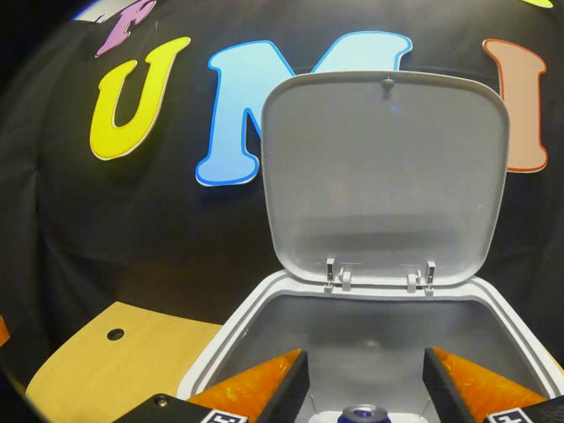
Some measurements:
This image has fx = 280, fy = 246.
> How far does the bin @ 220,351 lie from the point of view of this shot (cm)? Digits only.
15.7
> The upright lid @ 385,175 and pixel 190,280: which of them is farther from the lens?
pixel 190,280
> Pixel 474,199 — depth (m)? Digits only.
0.174
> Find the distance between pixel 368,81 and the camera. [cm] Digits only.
17.0
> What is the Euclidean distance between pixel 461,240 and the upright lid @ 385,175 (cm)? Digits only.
9.4
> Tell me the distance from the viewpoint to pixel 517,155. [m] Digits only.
0.307
